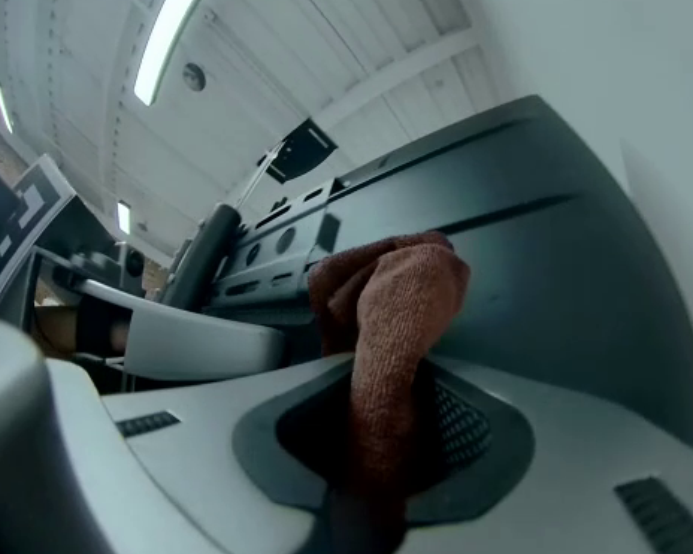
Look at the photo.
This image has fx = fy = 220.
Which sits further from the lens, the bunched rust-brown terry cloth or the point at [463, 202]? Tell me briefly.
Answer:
The point at [463, 202].
